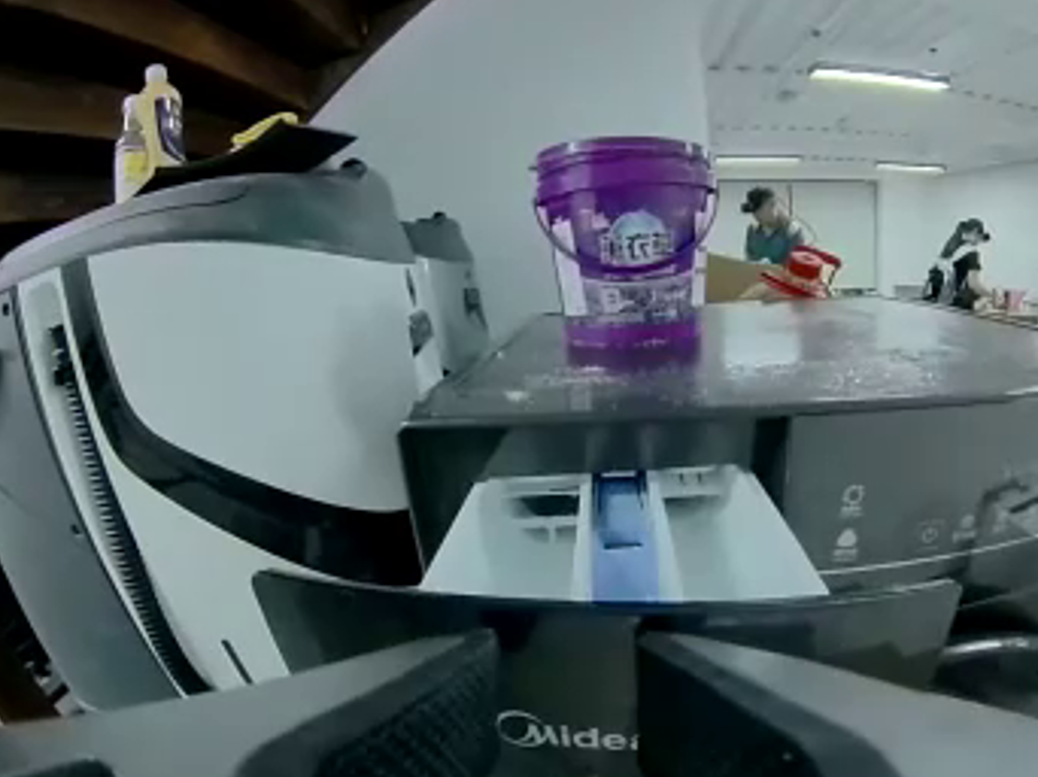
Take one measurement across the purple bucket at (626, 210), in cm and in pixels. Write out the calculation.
True span ≈ 13.0 cm
Edges: (553, 244), (699, 244)
Span in the image = 699 - 553 = 146 px
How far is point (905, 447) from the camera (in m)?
0.208
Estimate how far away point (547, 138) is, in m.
1.489
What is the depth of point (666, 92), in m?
1.477
